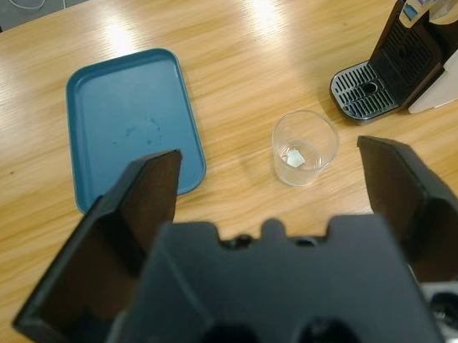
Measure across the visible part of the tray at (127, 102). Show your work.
Actual size ~ 17.3 cm
Opposite edges: (69, 139), (193, 116)
Size in the image = sqrt((193 - 69)**2 + (139 - 116)**2) = 126 px
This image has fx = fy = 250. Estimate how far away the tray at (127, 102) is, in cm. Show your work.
Distance = focal length * actual size / size in the image = 250 * 17.3 / 126 = 34.3 cm
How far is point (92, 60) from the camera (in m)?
0.396
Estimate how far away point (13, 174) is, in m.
0.343
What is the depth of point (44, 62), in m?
0.396
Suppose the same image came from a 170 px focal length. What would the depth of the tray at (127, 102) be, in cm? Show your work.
Distance = focal length * actual size / size in the image = 170 * 17.3 / 126 = 23.3 cm
